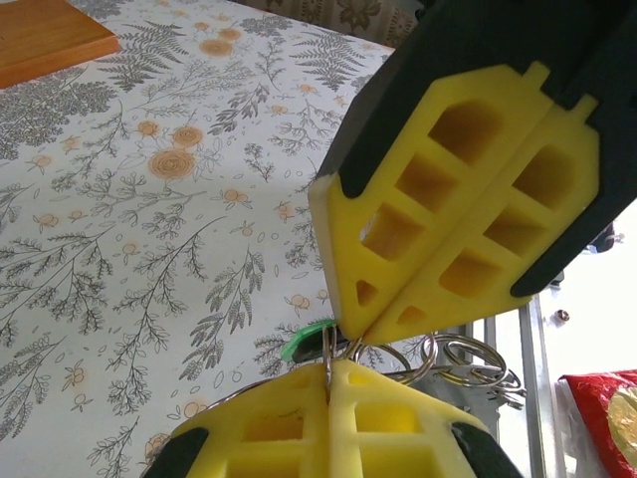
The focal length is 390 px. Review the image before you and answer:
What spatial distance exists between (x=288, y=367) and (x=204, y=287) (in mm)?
84

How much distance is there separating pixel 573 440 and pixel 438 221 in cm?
27.0

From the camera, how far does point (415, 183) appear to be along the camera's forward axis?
0.081m

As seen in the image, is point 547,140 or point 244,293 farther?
point 244,293

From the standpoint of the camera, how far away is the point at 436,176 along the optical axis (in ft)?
0.248

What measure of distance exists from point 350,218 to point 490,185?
2.8 centimetres

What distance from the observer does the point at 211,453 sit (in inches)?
2.29

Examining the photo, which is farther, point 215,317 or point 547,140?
point 215,317

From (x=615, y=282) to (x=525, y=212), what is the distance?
1.182 ft

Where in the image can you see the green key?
(300, 337)

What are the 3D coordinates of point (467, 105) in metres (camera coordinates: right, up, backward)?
(0.026, 0.024, -0.069)

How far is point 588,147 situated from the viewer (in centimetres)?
7.2

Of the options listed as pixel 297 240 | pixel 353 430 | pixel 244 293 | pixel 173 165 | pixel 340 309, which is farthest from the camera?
pixel 173 165

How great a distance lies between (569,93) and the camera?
0.067 m

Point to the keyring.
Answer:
[327,351]

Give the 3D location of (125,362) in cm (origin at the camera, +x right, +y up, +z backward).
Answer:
(-12.3, -7.7, -24.1)

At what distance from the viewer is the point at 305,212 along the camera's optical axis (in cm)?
34.1

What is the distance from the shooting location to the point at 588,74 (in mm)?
66

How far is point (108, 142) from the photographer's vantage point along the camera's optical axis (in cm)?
35.3
